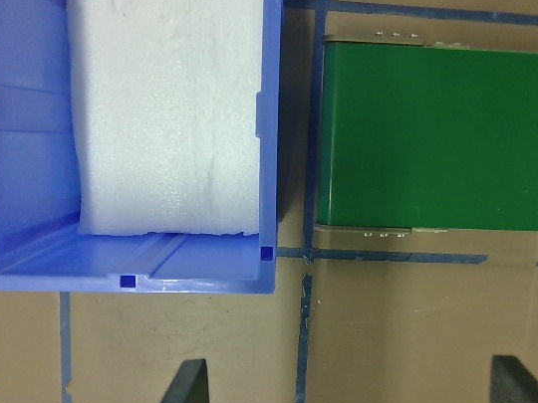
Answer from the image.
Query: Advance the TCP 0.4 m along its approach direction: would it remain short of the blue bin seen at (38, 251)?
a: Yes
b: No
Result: b: No
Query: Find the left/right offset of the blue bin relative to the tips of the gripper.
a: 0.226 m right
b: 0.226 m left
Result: b: 0.226 m left
